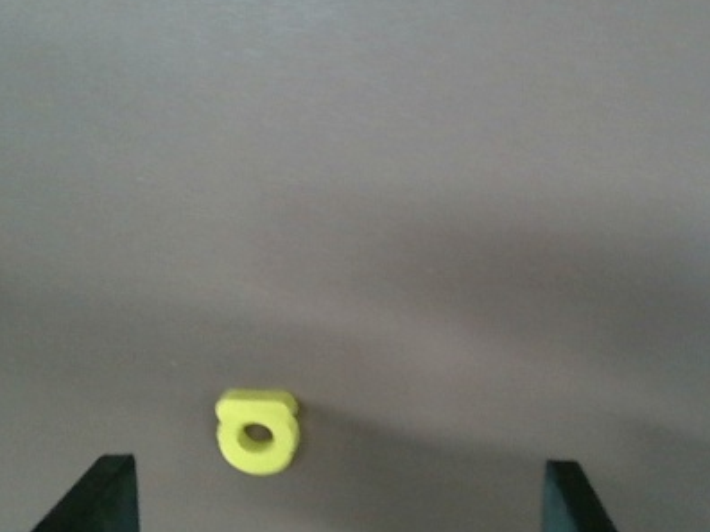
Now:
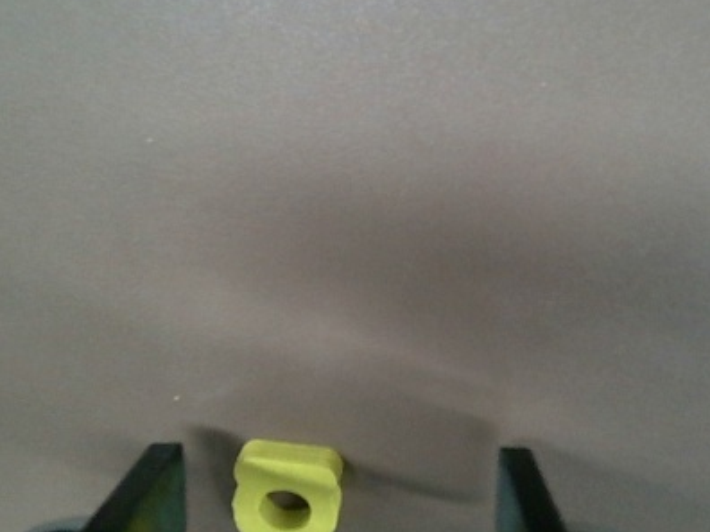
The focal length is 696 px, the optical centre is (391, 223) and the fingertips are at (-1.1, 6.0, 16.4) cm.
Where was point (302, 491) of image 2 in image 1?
[268, 424]
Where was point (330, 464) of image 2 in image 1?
[287, 402]
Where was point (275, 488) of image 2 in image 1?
[248, 422]
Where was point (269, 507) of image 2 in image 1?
[244, 437]
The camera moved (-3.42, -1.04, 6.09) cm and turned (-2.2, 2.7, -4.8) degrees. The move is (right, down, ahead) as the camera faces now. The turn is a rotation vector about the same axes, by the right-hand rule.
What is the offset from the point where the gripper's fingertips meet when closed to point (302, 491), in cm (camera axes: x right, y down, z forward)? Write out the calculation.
Same point in image 1: (268, 424)
Lens distortion: small
Without the rotation = (268, 424) rotated by (2.2, -2.7, 4.8) degrees = (220, 385)
Parallax in y = 385 − 491 = -106 px
Pixels from centre = 385 − 223 = 162 px
Depth = (focal length × move down − pixels from centre × move ahead) ÷ parallax = (696 × (-1.04) − 162 × 6.09) ÷ (-106) = (-723.84 − 986.58) ÷ (-106) = -1710.42 ÷ (-106) = 16.1 cm
Right of the camera = (x − centre x) × depth ÷ focal length = (302 − 391) × 16.1 ÷ 696 = -2.1 cm
Down from the camera = (y − centre y) × depth ÷ focal length = (491 − 223) × 16.1 ÷ 696 = 6.2 cm
Offset = (right, down, depth) − fingertips = (-2.1, 6.2, 16.1) − (-1.1, 6.0, 16.4) = (-1.0, 0.2, -0.3) cm
Between the fingers? yes
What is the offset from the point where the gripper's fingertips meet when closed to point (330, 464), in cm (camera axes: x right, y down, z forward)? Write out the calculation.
Same point in image 1: (287, 402)
Lens distortion: small
Without the rotation = (287, 402) rotated by (2.2, -2.7, 4.8) degrees = (241, 365)
Parallax in y = 365 − 464 = -99 px
Pixels from centre = 365 − 223 = 142 px
Depth = (focal length × move down − pixels from centre × move ahead) ÷ parallax = (696 × (-1.04) − 142 × 6.09) ÷ (-99) = (-723.84 − 864.78) ÷ (-99) = -1588.62 ÷ (-99) = 16.0 cm
Right of the camera = (x − centre x) × depth ÷ focal length = (330 − 391) × 16.0 ÷ 696 = -1.4 cm
Down from the camera = (y − centre y) × depth ÷ focal length = (464 − 223) × 16.0 ÷ 696 = 5.5 cm
Offset = (right, down, depth) − fingertips = (-1.4, 5.5, 16.0) − (-1.1, 6.0, 16.4) = (-0.3, -0.5, -0.4) cm
Between the fingers? yes
